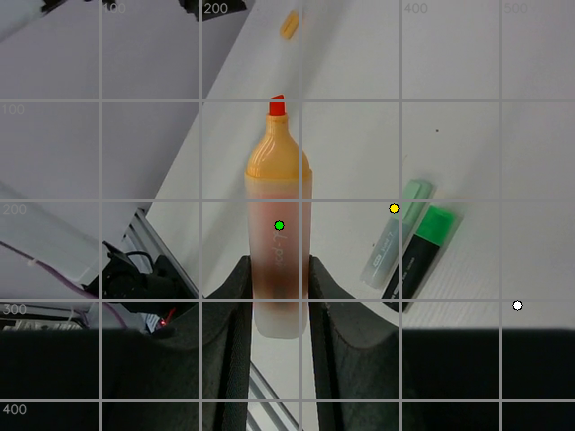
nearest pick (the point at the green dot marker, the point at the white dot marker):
The point at the green dot marker
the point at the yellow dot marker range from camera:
362 mm
